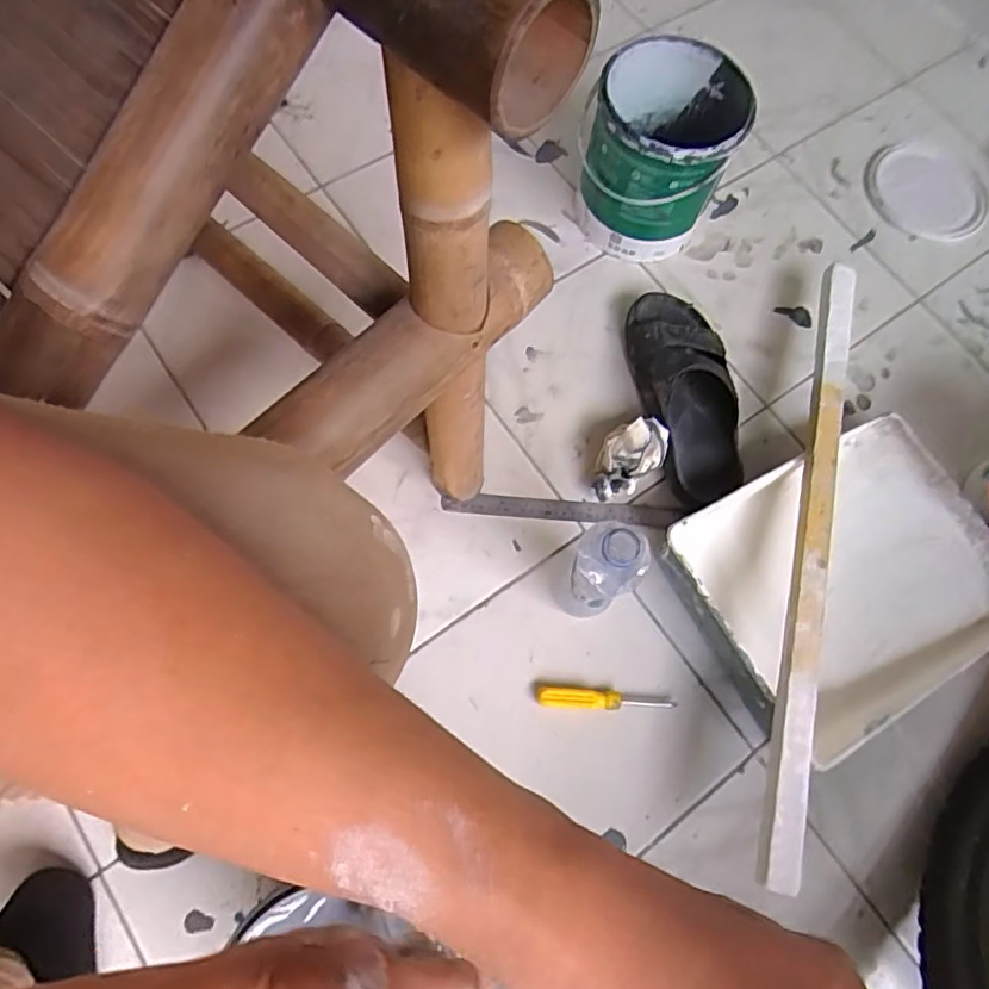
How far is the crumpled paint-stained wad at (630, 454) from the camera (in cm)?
79.8
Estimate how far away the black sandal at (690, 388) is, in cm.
82.7
